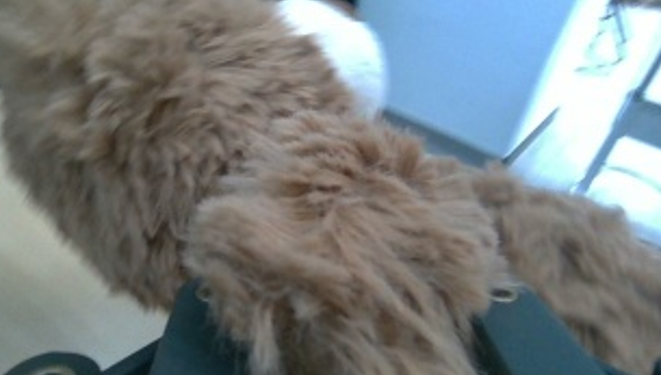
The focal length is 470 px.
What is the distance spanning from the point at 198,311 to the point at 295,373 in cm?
1.9

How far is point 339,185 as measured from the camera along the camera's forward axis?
0.271 feet

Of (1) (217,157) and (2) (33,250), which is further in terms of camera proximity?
(2) (33,250)

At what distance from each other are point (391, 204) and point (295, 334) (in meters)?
0.027

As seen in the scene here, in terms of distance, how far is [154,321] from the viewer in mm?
293

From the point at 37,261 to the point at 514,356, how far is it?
342mm

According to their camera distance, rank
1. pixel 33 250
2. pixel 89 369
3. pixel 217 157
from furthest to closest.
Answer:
pixel 33 250 → pixel 217 157 → pixel 89 369

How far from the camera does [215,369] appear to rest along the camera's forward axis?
6.6 cm

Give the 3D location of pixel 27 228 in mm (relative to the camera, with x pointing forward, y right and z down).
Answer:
(342, -234, 32)

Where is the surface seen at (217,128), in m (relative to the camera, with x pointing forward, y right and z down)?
(0.106, -0.026, -0.013)

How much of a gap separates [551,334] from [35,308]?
1.015 feet

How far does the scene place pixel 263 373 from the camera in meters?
0.069

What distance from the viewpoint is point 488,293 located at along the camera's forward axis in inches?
3.17

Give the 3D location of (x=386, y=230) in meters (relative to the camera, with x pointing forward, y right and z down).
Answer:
(0.079, 0.009, 0.007)

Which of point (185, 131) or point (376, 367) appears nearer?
point (376, 367)

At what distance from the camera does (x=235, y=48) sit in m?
0.117

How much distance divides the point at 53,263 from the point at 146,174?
265mm

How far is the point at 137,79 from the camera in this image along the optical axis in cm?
11.1

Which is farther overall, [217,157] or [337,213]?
[217,157]

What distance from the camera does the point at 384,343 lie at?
7.1cm

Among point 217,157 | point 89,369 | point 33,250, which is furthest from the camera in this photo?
point 33,250

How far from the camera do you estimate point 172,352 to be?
68mm

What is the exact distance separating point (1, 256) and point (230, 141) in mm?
304
